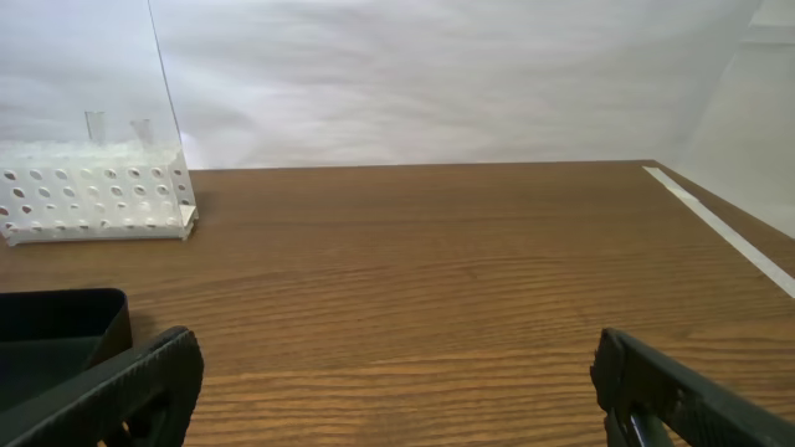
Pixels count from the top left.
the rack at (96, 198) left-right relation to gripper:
left
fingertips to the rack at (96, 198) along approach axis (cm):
27.0
